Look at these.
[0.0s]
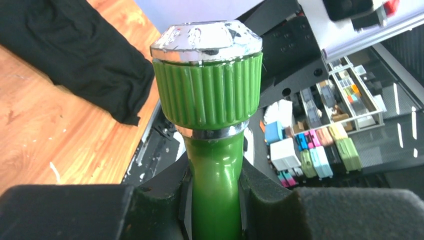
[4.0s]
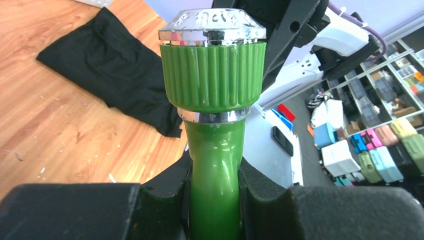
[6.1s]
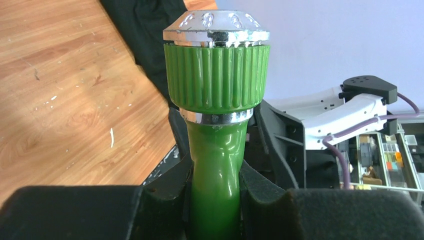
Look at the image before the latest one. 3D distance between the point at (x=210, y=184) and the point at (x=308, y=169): 11 feet
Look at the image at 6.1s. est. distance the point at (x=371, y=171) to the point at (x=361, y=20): 14 feet
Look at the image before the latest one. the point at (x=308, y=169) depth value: 10 feet
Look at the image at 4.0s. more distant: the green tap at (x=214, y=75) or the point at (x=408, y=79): the point at (x=408, y=79)
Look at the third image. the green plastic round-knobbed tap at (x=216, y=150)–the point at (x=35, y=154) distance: 1 foot
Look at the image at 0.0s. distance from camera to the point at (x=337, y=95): 14 feet
